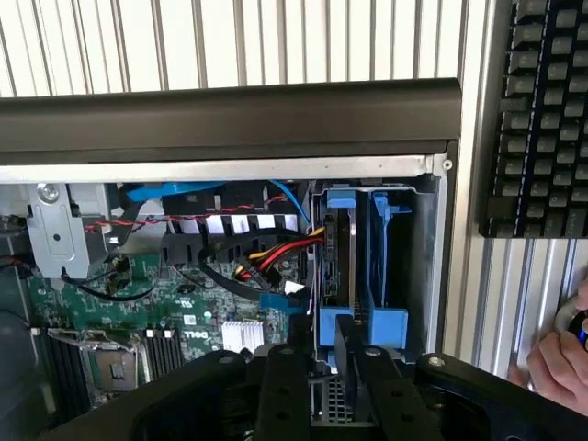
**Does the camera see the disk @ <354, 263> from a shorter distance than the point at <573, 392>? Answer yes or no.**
Yes.

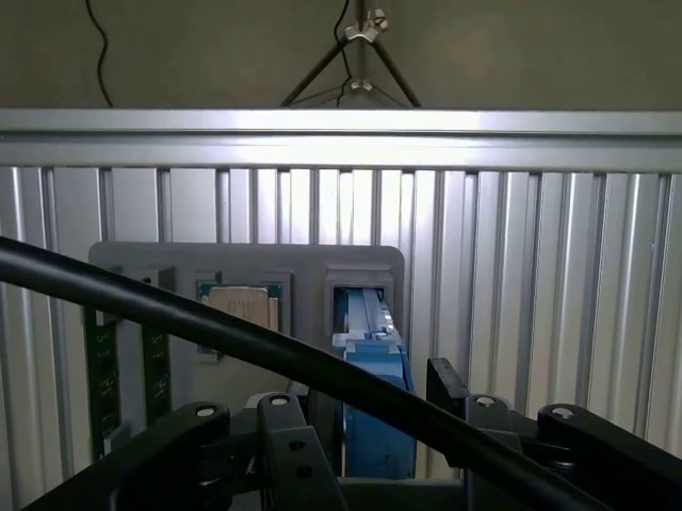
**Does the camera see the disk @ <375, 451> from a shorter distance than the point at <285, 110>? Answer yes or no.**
Yes.

